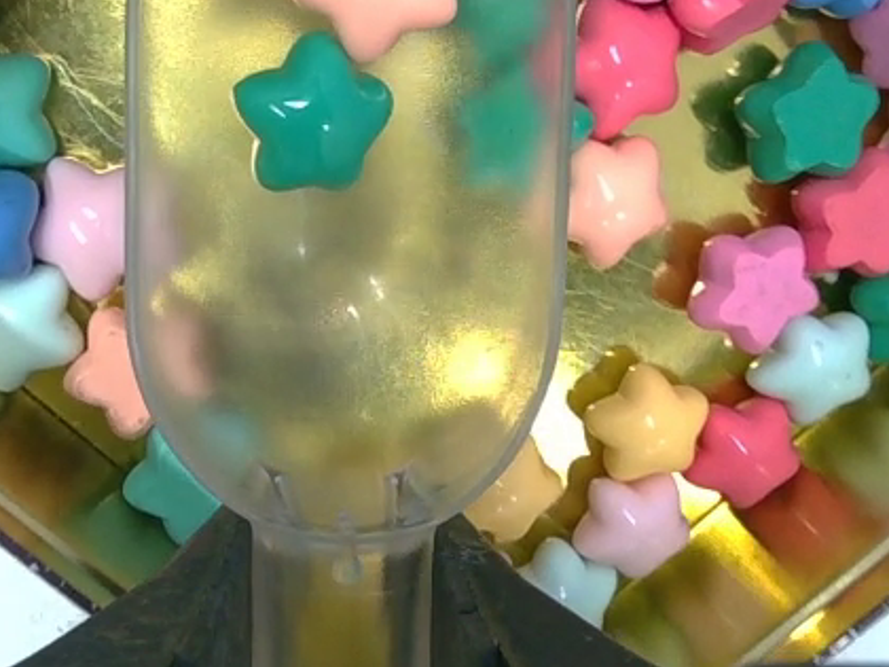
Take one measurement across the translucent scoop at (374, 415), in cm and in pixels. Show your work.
Actual size ≈ 5.3 cm
Edge pixels: (152, 414), (531, 416)
Size in the image = √((531 − 152)² + (416 − 414)²) = 379 px
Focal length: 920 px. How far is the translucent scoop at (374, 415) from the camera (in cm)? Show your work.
Distance from the camera = focal length × actual size / size in the image = 920 × 5.3 / 379 = 12.9 cm
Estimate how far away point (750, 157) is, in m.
0.170
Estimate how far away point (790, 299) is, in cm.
17.1
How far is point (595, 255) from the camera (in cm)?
16.9
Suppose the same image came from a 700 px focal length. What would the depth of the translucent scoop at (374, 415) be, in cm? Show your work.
Distance from the camera = focal length × actual size / size in the image = 700 × 5.3 / 379 = 9.8 cm
